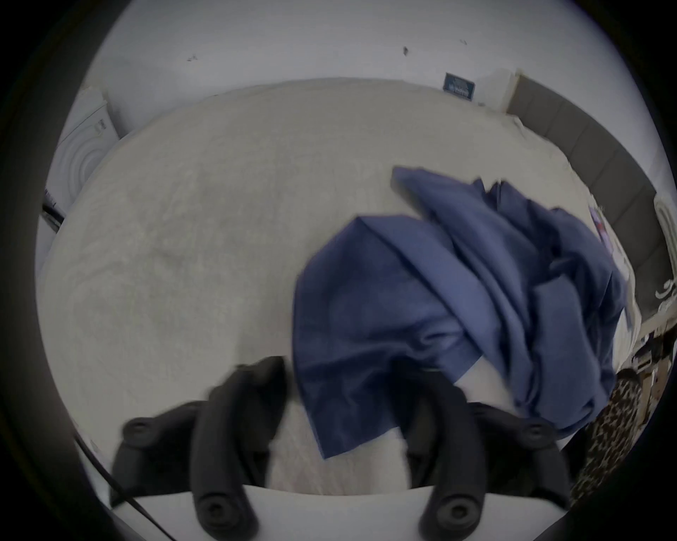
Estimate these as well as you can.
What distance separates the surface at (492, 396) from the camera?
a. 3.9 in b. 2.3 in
a
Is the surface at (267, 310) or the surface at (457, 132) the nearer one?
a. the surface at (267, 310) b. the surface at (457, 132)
a
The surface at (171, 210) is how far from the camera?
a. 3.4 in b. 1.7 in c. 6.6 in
c
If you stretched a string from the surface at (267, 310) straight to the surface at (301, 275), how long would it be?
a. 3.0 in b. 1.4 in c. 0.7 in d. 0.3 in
b
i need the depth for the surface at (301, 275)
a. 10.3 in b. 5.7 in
b
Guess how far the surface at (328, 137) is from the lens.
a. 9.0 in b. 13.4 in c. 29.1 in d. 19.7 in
a
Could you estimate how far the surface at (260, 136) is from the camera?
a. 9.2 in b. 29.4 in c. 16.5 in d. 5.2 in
a
